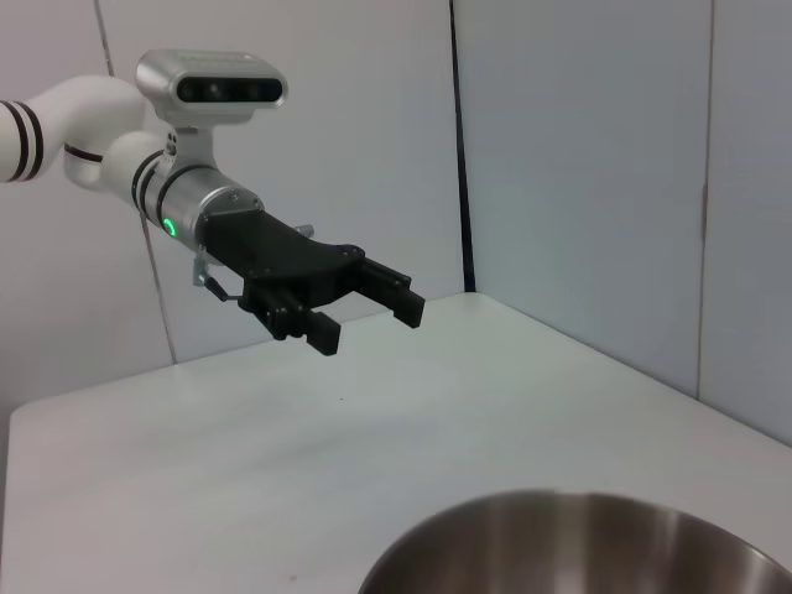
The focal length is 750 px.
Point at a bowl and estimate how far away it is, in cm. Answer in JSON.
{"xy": [582, 545], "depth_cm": 43.9}
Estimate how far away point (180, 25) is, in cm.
80.8
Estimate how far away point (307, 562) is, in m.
0.54
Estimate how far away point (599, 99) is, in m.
0.74
